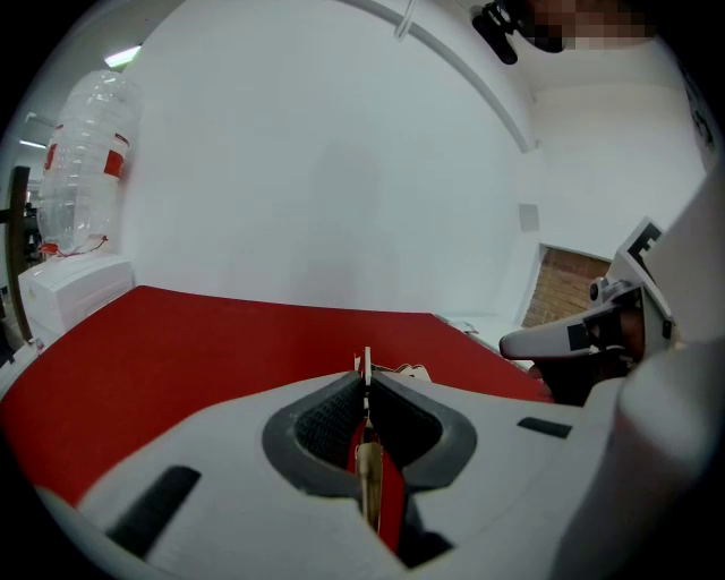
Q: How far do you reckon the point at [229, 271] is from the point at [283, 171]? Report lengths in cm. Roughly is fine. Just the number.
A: 32
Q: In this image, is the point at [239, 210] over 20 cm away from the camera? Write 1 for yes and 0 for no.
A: 1
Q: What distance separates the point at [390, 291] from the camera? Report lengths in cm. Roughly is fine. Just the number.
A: 66
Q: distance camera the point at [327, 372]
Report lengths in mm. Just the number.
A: 296
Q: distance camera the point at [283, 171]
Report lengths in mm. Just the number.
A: 397
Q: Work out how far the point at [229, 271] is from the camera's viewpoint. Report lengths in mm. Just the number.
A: 417
